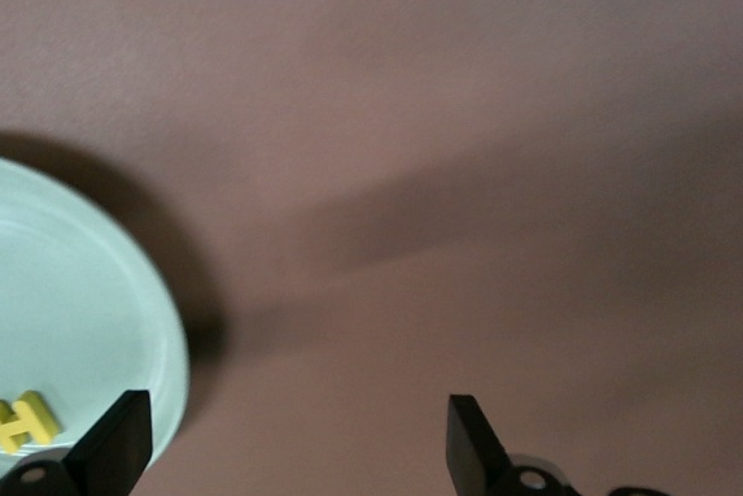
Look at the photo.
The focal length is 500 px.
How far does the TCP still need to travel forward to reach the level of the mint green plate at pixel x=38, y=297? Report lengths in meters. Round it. 0.09 m
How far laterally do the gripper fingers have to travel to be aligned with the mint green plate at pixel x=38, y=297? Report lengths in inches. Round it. Left: 5 in
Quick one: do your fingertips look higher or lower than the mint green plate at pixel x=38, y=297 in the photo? Lower
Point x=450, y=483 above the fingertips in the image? No
